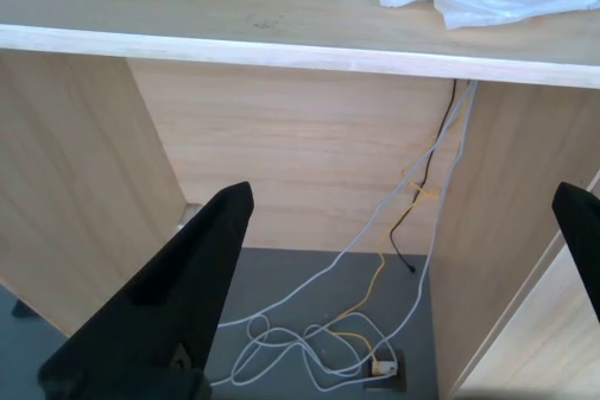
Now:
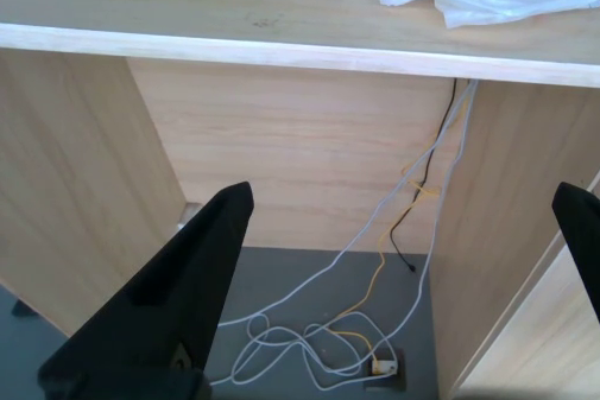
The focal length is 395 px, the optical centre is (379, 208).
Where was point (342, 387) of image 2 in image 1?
[342, 388]
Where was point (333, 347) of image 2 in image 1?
[333, 348]
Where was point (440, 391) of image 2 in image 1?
[439, 391]
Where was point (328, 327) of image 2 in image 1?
[328, 327]
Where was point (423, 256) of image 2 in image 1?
[423, 257]
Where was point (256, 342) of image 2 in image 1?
[255, 343]
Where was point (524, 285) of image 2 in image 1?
[524, 285]
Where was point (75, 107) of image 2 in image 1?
[76, 108]
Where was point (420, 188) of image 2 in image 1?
[419, 188]
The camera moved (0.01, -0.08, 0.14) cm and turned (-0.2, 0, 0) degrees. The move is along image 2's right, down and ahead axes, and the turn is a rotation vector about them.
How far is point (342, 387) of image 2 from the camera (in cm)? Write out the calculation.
Same point in image 1: (342, 388)
Lens distortion: small
With the camera's turn undone = (342, 388) rotated by (0.2, 0, 0) degrees = (342, 386)
Shift in y = 386 − 387 = -1 px, too small to triangulate
Estimated depth ≈ 106.7 cm
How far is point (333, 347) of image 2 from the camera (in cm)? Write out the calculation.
Same point in image 1: (333, 348)
Lens distortion: small
With the camera's turn undone = (333, 348) rotated by (0.2, 0, 0) degrees = (333, 346)
Shift in y = 346 − 347 = -1 px, too small to triangulate
Estimated depth ≈ 113.2 cm
